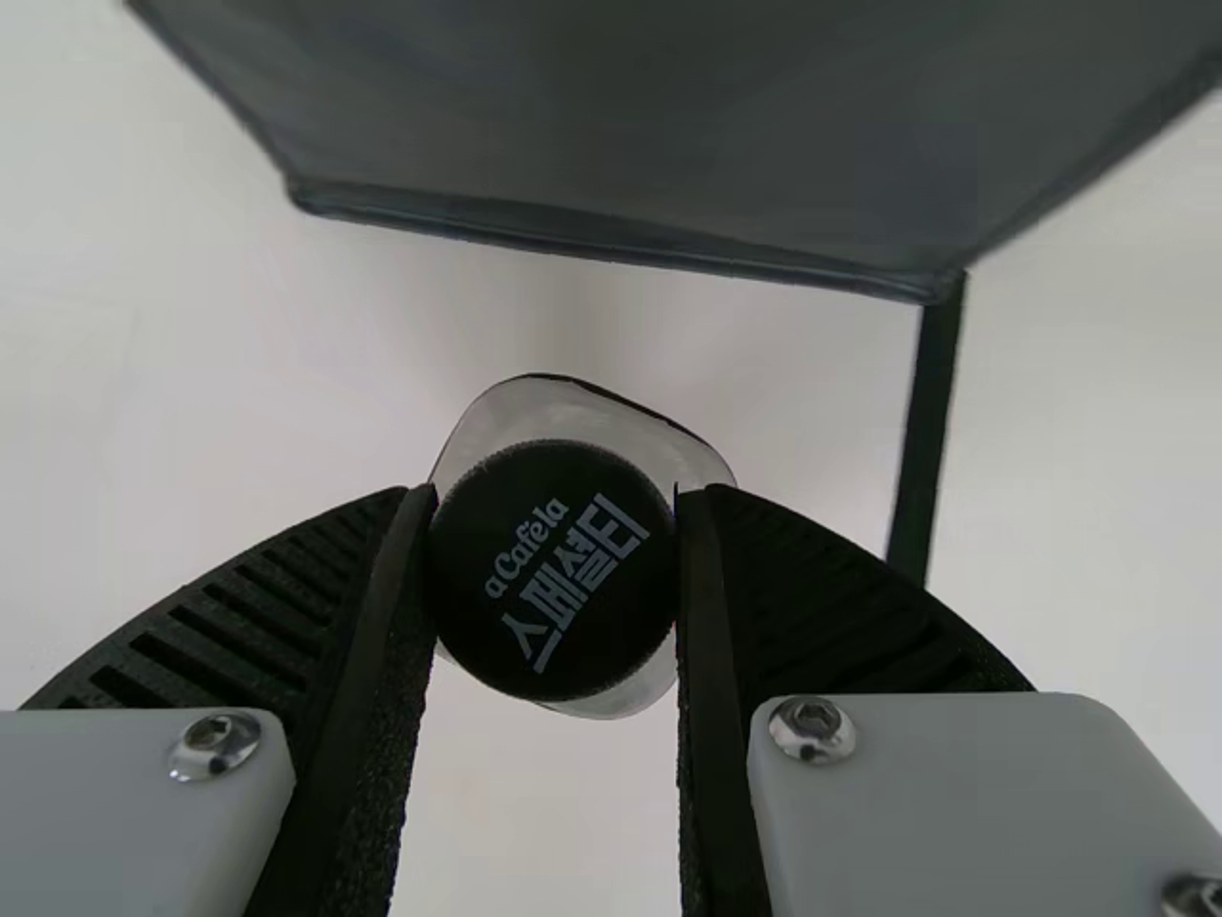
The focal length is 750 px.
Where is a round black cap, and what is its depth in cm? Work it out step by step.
Location: (548, 577)
Opposite edges: (550, 442), (550, 700)
Apparent size = 700 - 442 = 258 px
Actual size ≈ 3.7 cm
Distance = focal length * actual size / apparent size = 750 * 3.7 / 258 = 10.8 cm
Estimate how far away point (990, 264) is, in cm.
33.3
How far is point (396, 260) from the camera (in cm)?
33.6
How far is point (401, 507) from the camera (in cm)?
11.1
